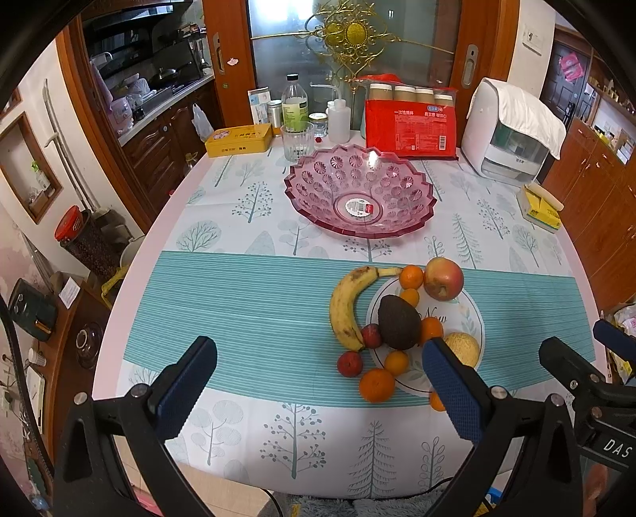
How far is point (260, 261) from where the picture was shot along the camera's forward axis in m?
0.41

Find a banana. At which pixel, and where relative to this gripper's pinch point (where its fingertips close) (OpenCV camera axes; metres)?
(347, 305), offset (0.042, 0.013, 0.197)

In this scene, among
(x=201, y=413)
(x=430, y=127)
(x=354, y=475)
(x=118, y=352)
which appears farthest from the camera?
(x=430, y=127)

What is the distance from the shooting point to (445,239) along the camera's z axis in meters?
0.43

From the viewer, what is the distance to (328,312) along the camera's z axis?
354 mm

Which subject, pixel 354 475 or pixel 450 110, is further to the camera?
pixel 450 110

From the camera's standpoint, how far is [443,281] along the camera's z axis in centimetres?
31.9

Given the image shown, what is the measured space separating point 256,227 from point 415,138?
0.45 m

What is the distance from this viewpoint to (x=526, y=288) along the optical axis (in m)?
0.36

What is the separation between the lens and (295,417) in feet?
0.89

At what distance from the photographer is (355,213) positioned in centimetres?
46.0

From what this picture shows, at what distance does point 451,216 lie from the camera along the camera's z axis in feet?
1.52

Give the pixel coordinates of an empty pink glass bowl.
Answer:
(359, 203)

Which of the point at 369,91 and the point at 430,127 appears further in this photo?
the point at 430,127

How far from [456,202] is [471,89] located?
431 mm

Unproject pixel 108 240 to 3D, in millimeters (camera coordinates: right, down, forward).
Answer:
(-1233, -171, 1049)

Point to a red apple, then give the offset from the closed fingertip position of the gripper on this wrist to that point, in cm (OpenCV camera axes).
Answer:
(443, 278), offset (18.3, -2.2, 18.8)

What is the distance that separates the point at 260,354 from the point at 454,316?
30.3 cm

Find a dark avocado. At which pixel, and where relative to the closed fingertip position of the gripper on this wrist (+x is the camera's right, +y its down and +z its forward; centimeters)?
(398, 323), offset (10.3, 3.2, 15.8)

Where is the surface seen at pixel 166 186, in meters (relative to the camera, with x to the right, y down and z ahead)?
(-0.997, -0.554, 1.339)

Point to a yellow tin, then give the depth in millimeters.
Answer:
[238, 139], 578 millimeters

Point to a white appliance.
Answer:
(512,133)

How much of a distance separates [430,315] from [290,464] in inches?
11.62
